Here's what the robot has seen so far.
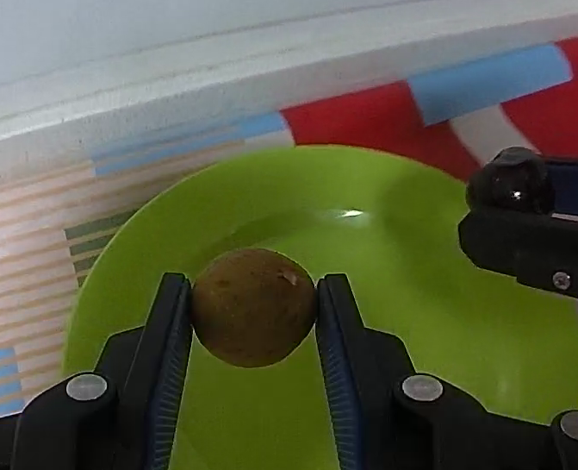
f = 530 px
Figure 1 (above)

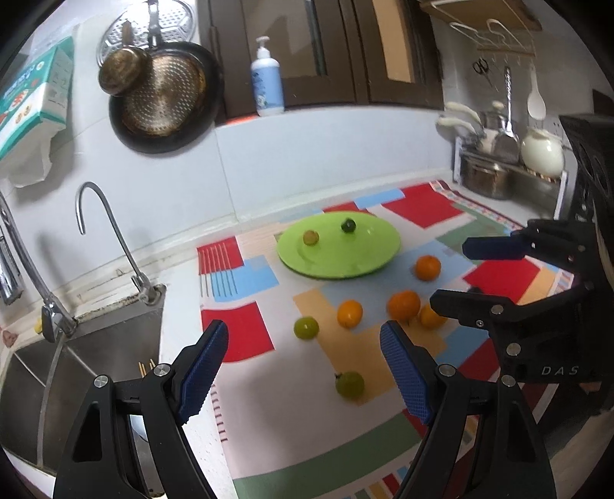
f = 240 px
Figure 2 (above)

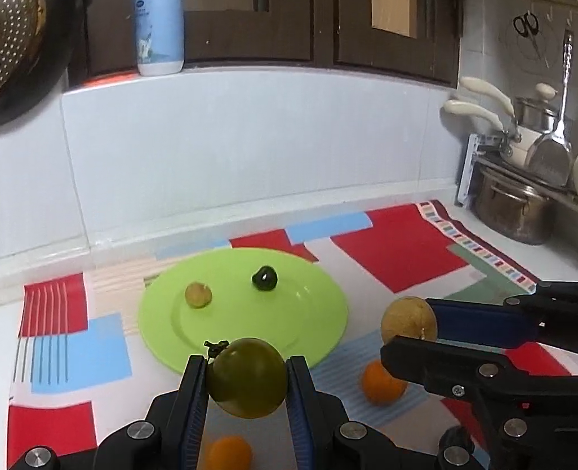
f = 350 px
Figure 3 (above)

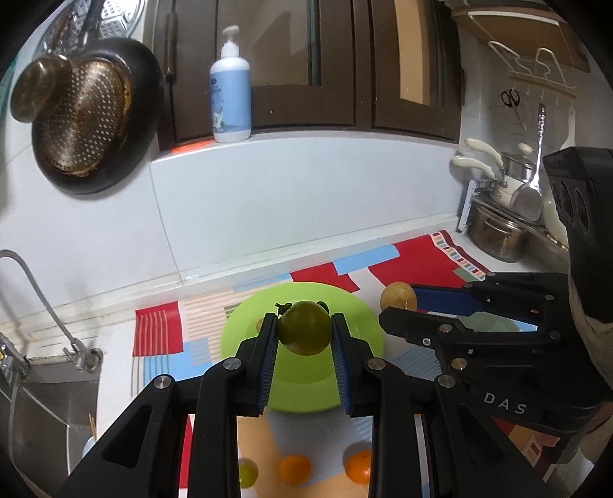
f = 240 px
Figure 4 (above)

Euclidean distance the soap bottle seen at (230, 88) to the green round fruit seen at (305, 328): 320 millimeters
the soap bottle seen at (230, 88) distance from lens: 249 millimeters
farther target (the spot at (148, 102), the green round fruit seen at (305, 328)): the spot at (148, 102)
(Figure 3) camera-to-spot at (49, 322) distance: 319 millimeters
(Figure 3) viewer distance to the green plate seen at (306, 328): 343 millimeters
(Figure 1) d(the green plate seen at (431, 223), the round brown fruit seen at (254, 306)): 166 millimeters
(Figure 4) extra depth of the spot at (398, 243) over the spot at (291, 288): 119 millimeters
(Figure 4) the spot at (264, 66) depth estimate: 307 millimeters
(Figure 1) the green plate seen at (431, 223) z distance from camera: 254 millimeters
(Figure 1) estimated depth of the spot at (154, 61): 249 millimeters
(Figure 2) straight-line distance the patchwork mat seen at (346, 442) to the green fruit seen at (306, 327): 136 millimeters
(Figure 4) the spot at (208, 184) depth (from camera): 309 millimeters
